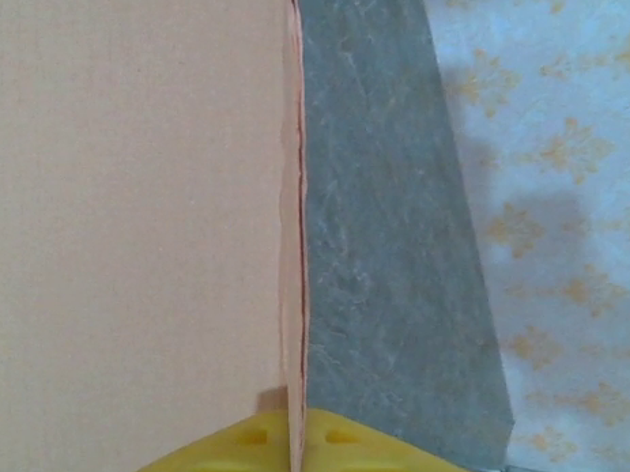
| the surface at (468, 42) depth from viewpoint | 0.45 metres. |
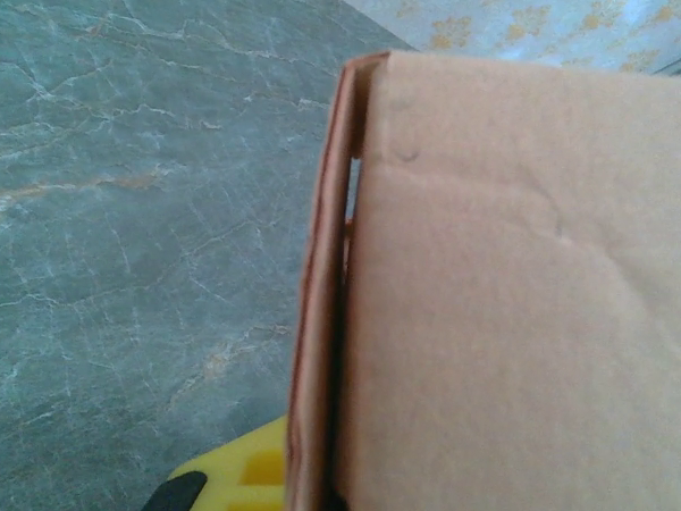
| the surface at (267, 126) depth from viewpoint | 0.30 metres. |
